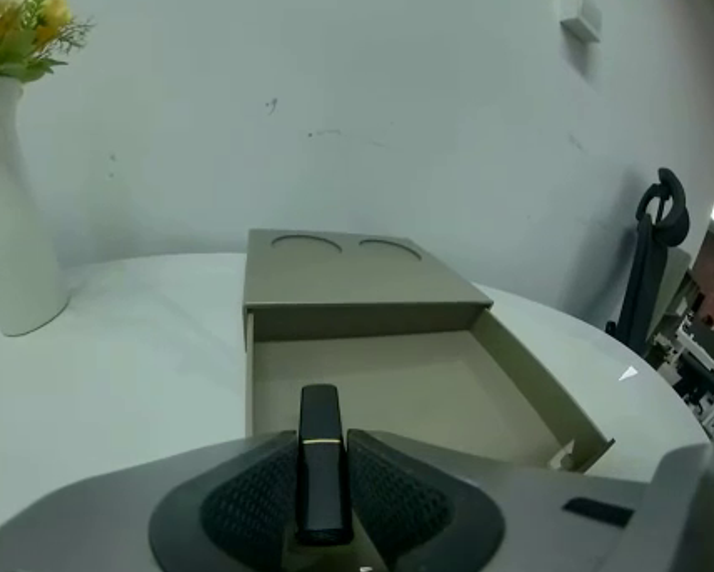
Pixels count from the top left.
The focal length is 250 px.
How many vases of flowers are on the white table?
One
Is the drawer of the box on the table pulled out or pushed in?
The drawer is pulled out.
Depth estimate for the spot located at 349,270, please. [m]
0.250 m
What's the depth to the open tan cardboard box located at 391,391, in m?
0.185 m
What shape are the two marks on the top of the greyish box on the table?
Curved arcs
